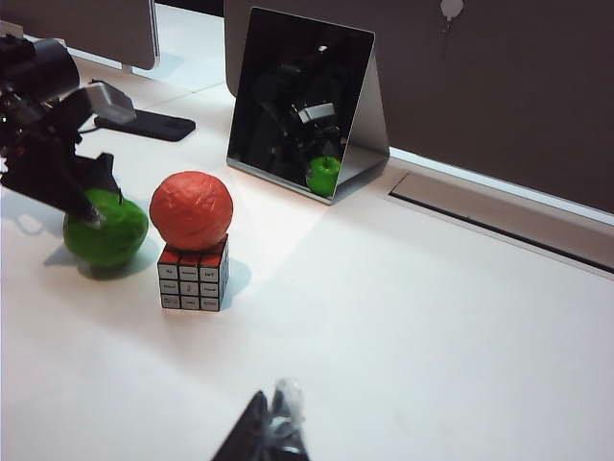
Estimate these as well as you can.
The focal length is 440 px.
[request] distance from camera to point (588,58)?
[reply] Around 22.6 inches.
[request] Is it the case that point (458,414) lies farther from the camera than point (442,181)?
[reply] No.
[request] Estimate the real-world distance between point (179,268) and point (64,346).
[reply] My estimate is 4.7 inches.
[request] Please report the distance between the lens and point (64,346).
[reply] 15.4 inches, roughly.
[request] Point (179,268) is less than 7.7 inches from camera, true?
[reply] No.
[request] What's the distance from my viewpoint to point (529,385)?
[reply] Approximately 15.9 inches.
[request] Say the depth of point (584,132).
[reply] I'd estimate 24.4 inches.
